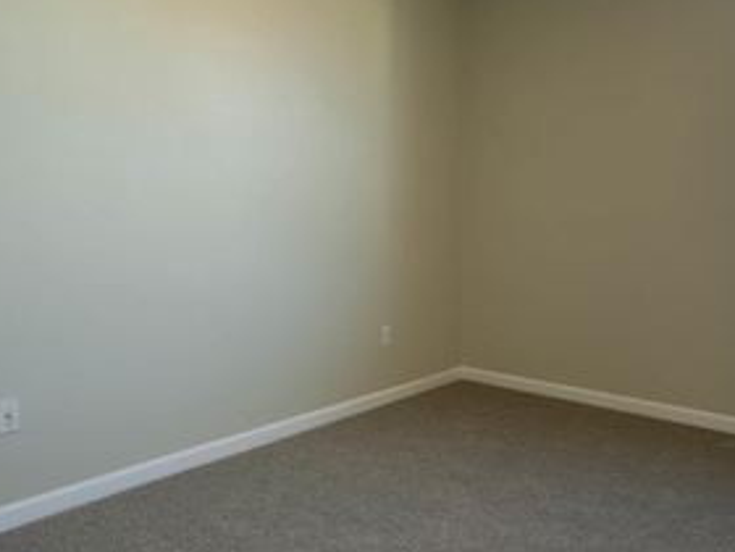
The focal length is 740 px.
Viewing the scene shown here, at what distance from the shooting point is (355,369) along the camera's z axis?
4079mm

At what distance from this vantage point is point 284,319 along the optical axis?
3669 millimetres

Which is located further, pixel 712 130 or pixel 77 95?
pixel 712 130

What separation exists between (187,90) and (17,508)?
1731mm

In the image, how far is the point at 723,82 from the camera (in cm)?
352

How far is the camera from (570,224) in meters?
4.18

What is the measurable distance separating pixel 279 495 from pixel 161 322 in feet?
2.84

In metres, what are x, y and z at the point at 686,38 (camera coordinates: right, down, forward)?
(1.66, -1.23, 3.62)

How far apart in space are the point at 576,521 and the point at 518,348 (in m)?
1.90

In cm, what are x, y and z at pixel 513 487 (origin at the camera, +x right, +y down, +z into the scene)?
(60, 85, 300)

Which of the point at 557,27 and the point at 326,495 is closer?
the point at 326,495

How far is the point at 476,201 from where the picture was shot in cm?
463

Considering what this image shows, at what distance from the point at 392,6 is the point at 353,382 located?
2.14 m

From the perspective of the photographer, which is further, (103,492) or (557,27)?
(557,27)

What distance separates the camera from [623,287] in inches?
157

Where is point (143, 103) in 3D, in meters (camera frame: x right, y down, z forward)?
(-0.90, -0.71, 3.03)

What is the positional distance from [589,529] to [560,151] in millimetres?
2294

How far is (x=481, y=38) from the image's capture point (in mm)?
4529

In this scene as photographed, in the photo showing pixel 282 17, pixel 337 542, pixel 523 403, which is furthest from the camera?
pixel 523 403

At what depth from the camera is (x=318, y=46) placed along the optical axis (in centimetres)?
373

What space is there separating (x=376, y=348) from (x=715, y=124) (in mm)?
2159

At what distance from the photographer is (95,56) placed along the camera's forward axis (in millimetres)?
2870

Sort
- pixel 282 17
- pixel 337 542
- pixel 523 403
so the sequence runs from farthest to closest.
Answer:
pixel 523 403
pixel 282 17
pixel 337 542
